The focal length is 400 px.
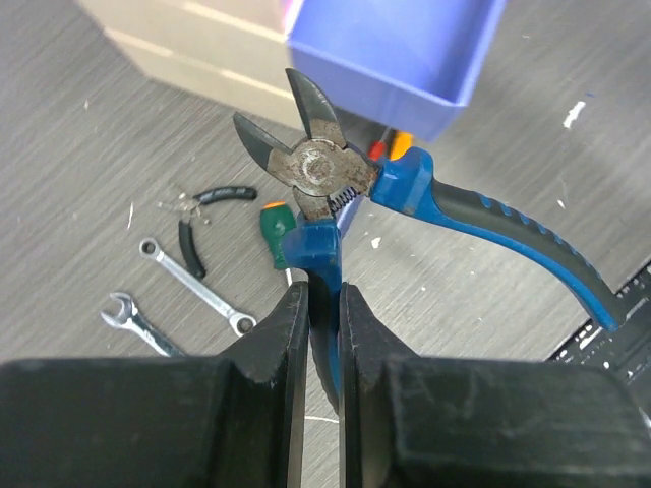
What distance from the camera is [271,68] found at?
0.914 ft

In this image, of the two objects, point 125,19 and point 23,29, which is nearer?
point 125,19

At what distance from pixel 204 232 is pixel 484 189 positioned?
0.28m

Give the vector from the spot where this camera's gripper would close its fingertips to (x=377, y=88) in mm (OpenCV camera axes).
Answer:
(36, -117, 105)

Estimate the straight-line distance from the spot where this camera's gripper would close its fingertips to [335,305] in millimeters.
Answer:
15

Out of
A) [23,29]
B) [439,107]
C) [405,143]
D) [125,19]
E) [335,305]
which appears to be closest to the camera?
[335,305]

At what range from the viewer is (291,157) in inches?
4.86

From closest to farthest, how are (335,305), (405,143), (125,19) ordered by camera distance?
1. (335,305)
2. (125,19)
3. (405,143)

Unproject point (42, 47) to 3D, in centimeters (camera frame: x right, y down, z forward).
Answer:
(-28.9, -20.2, 40.2)

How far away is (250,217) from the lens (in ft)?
1.27

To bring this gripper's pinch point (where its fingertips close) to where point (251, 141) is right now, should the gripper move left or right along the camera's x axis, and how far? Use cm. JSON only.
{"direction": "left", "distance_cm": 2.1}

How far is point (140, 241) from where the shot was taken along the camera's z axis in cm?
38.6

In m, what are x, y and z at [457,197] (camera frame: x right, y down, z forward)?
(0.041, -0.015, 0.125)

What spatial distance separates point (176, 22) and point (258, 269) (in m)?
0.21

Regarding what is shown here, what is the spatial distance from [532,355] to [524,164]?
185 mm

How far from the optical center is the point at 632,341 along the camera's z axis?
14.77 inches

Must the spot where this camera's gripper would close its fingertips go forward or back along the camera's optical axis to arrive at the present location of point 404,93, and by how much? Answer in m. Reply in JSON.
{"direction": "forward", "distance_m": 0.097}

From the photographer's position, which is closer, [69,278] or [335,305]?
[335,305]

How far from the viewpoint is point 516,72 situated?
0.40 m

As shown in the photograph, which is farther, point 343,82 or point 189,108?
point 189,108

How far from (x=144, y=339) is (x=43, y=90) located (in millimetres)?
271

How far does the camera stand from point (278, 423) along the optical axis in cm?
6.5

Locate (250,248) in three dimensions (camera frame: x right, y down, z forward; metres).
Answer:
(-0.072, 0.003, 0.385)

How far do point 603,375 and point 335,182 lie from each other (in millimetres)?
99

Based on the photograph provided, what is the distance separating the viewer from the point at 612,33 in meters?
0.40

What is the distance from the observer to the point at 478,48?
0.24 metres

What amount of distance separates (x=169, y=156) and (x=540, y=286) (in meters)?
0.38
